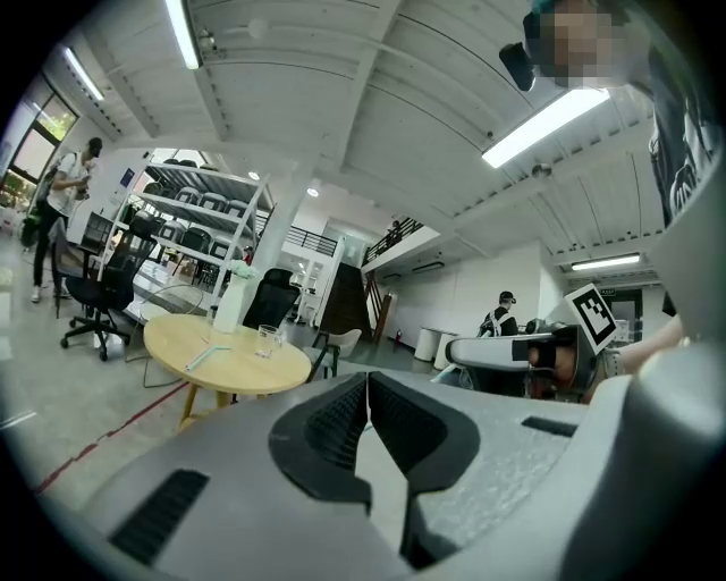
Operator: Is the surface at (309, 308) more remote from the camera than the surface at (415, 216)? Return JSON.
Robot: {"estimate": true}
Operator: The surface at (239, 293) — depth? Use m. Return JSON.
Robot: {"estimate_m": 0.63}
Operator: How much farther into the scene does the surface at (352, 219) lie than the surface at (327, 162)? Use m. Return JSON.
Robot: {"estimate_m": 5.87}
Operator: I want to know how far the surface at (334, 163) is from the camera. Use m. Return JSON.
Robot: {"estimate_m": 2.14}
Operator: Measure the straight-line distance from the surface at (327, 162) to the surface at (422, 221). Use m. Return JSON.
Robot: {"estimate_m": 1.76}
